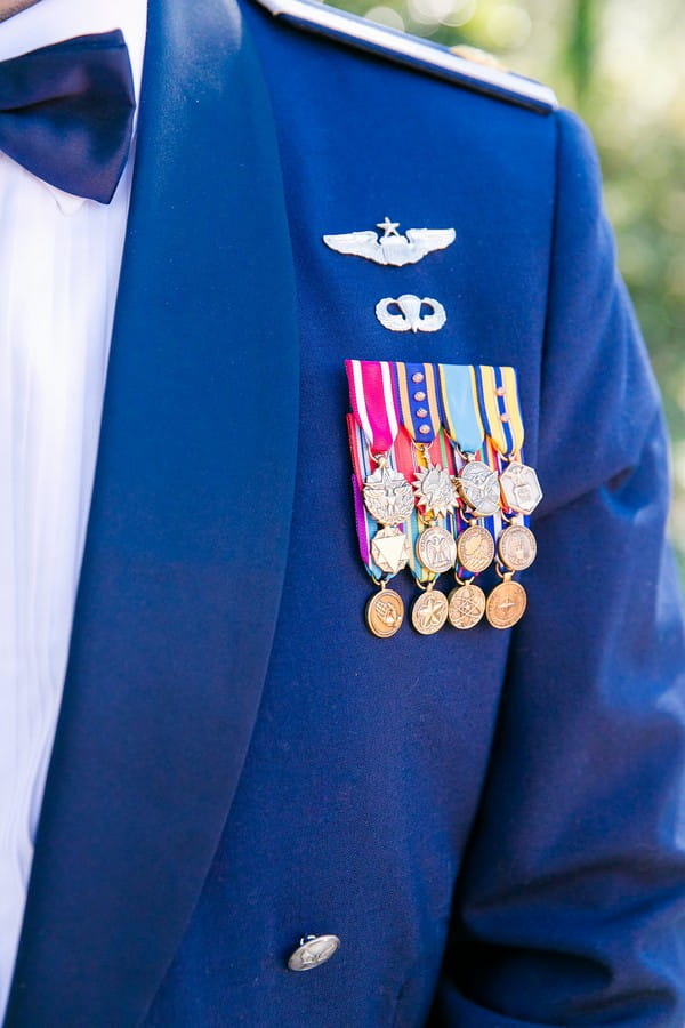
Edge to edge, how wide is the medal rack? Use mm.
72 millimetres
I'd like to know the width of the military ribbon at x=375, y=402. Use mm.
17 millimetres
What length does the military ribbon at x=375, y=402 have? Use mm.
36 millimetres
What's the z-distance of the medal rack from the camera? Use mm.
657 millimetres
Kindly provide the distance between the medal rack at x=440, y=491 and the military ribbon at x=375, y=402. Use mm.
45 millimetres
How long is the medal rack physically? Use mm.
105 millimetres
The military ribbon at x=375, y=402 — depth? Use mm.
642 millimetres
